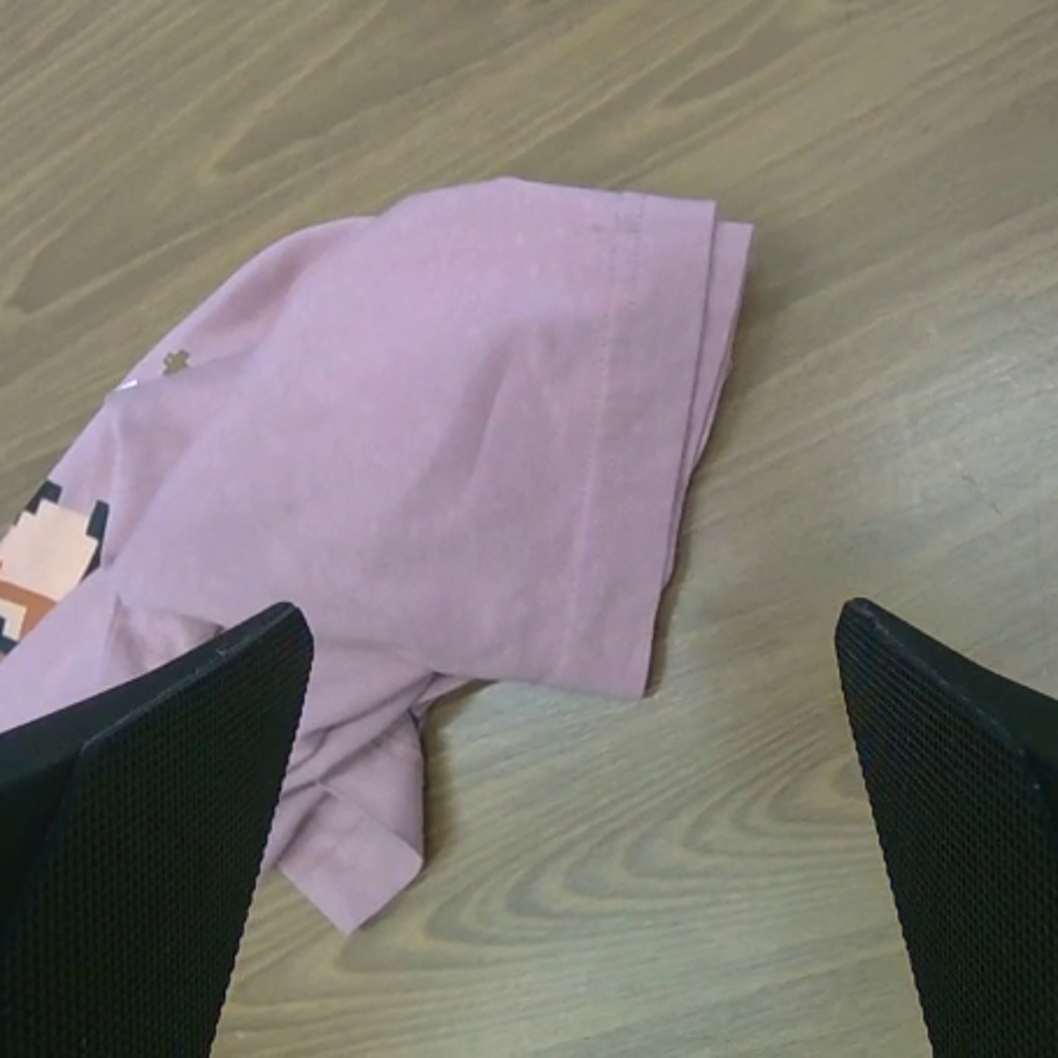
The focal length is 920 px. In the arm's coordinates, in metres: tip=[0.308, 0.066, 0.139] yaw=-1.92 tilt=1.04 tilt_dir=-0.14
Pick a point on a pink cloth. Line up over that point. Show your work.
Pink cloth: at (424, 431)
Where the gripper would land: (726, 623)
Offset right in the picture ~ -0.075 m
Offset up in the picture ~ 0.055 m
Picture right, in the arm's axes = (cos(yaw), sin(yaw)) = (cos(-1.92), sin(-1.92)) = (-0.342, -0.940)
Picture up, in the arm's axes = (-sin(yaw), cos(yaw)) = (0.940, -0.342)
Move = offset right * picture right + offset up * picture up = -0.075 * (-0.342, -0.940) + 0.055 * (0.940, -0.342) = (0.077, 0.052) m
New position = tip + move = (0.308, 0.066) + (0.077, 0.052) = (0.385, 0.118) m
Length of the move = sqrt(0.077**2 + 0.052**2) = 0.093 m
Lined up to begin with (within 0.02 m)? 0.093 >= 0.02, so no
